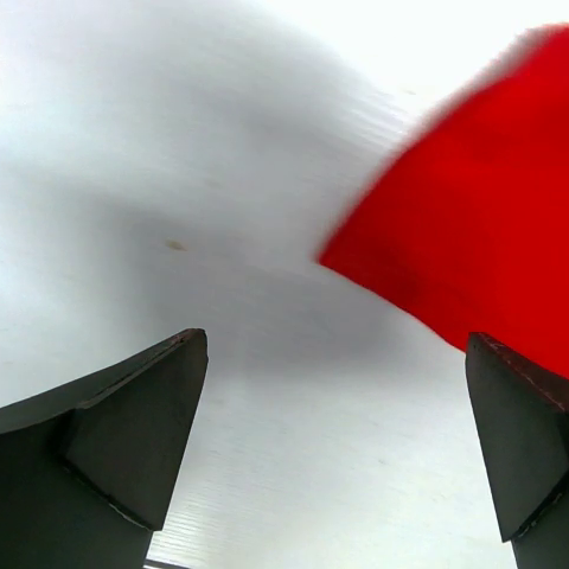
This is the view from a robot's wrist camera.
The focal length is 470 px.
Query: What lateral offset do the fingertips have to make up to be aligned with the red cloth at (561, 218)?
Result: 8.6cm right
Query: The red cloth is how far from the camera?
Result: around 17.8cm
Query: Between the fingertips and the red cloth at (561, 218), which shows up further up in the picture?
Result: the red cloth at (561, 218)
